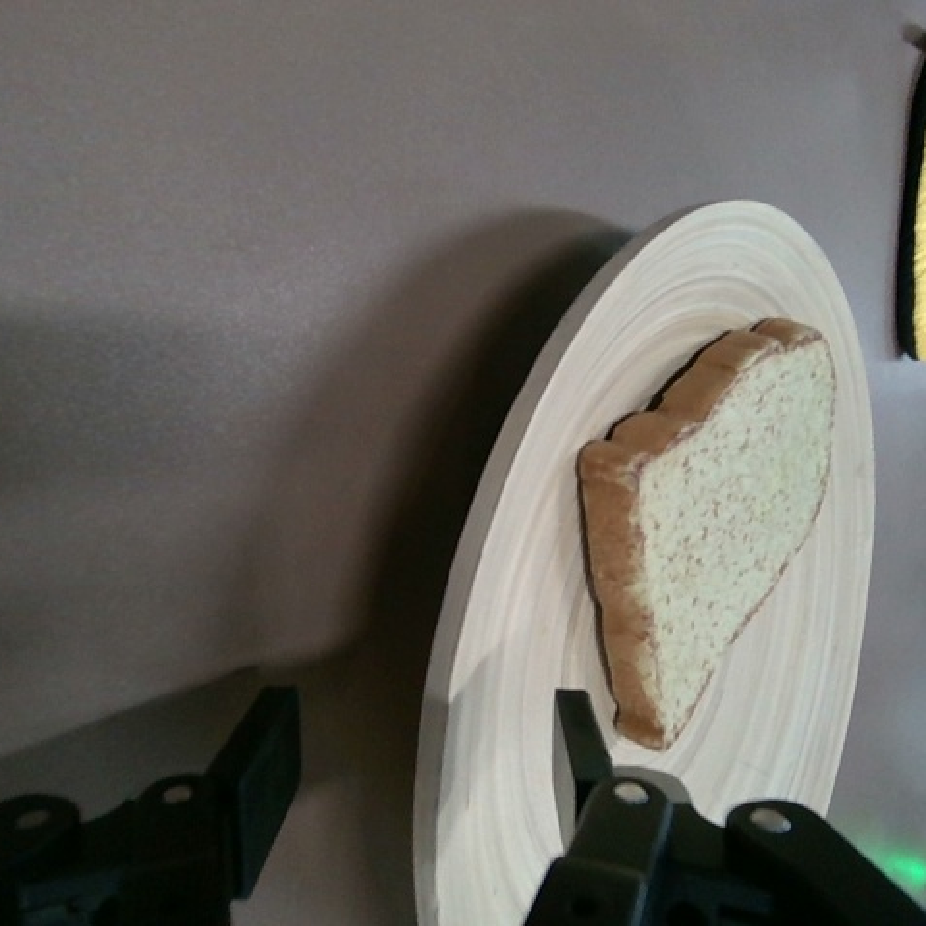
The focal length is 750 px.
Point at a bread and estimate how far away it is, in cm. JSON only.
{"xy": [703, 490], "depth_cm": 23.9}
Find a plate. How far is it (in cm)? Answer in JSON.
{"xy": [732, 265], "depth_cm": 23.9}
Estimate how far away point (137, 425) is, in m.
0.143
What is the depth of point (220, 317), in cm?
15.4
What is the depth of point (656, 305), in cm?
21.5
